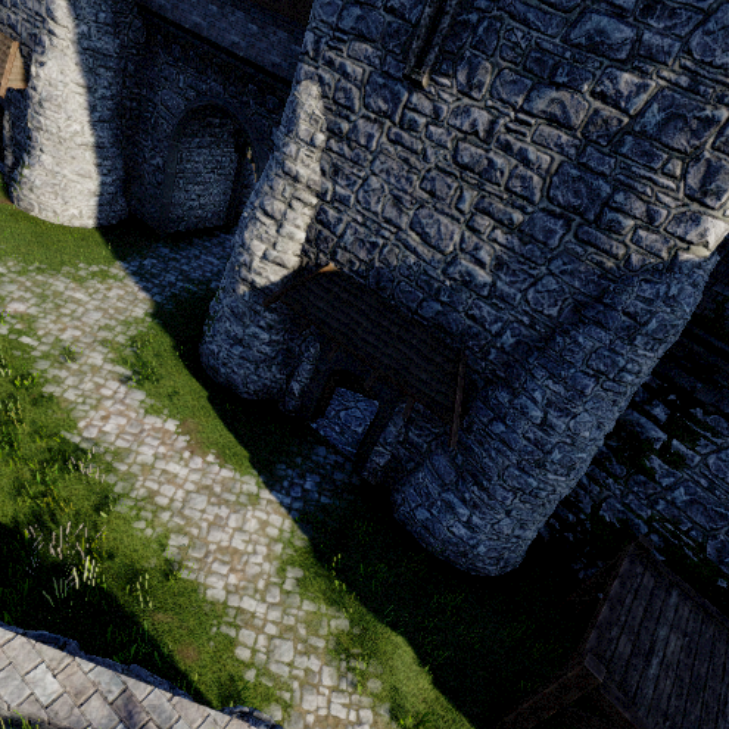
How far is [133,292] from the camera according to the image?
17027 millimetres

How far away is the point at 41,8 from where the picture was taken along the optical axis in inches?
588

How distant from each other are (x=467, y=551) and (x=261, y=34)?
53.5 ft

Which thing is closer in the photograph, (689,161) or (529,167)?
(689,161)

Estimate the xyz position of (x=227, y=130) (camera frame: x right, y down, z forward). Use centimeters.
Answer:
(-606, -1035, 1995)

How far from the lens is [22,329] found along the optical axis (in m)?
13.9

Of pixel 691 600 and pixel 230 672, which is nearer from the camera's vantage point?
pixel 230 672

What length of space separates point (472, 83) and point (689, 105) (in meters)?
3.82

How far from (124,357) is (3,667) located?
11.3m

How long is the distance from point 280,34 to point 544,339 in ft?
39.9

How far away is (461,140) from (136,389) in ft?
36.4

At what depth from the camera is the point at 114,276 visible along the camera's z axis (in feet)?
56.9

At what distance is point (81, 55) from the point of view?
51.6ft

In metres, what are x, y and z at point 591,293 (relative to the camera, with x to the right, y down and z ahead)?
(4.55, -1.45, 9.50)

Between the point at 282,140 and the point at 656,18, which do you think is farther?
the point at 282,140

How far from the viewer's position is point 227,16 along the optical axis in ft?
47.7

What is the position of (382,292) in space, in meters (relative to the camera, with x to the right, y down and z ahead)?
(0.44, -1.88, 12.03)

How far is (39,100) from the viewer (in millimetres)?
16168

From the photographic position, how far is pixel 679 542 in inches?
469

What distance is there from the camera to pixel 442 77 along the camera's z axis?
9.39 meters

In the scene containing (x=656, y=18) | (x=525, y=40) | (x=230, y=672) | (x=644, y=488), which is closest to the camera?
(x=656, y=18)

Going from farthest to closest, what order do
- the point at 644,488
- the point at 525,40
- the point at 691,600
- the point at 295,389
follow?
the point at 295,389
the point at 644,488
the point at 691,600
the point at 525,40

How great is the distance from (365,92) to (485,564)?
1186cm
